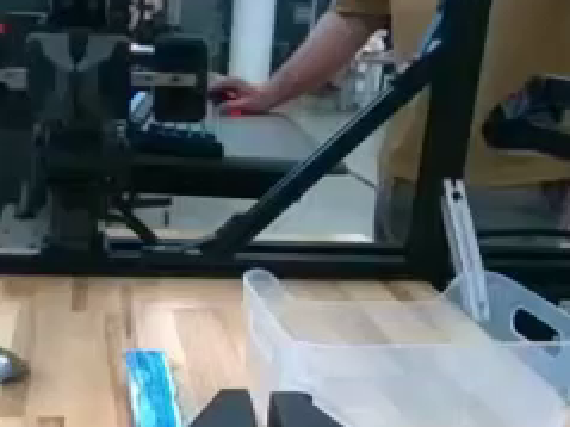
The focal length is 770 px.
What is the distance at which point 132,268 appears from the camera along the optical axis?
77.2 cm

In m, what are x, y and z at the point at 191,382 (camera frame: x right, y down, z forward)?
(-0.068, 0.123, 0.549)

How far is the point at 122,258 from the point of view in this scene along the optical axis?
77.1 centimetres

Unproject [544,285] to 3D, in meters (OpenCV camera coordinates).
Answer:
(0.281, 0.080, 0.879)

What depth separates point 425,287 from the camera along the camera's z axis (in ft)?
2.76

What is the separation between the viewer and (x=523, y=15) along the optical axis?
1058 millimetres

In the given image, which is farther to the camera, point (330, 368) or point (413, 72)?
point (413, 72)

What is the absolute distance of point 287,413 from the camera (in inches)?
3.76

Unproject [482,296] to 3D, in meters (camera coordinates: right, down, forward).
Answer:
(0.161, 0.070, 0.657)

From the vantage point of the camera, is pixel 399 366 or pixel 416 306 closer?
pixel 399 366

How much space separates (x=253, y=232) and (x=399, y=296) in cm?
16.4

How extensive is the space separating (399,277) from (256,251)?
0.514 ft

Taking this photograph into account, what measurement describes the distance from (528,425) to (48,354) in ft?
1.11

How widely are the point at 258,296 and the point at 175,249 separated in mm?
318

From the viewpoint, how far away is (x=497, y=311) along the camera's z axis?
635 mm

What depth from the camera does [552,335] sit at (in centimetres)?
56.8

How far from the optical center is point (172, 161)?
0.79 meters

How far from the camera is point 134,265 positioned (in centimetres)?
77.4

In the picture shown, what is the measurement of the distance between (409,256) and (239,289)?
218 millimetres

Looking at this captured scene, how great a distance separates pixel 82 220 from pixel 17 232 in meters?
0.09
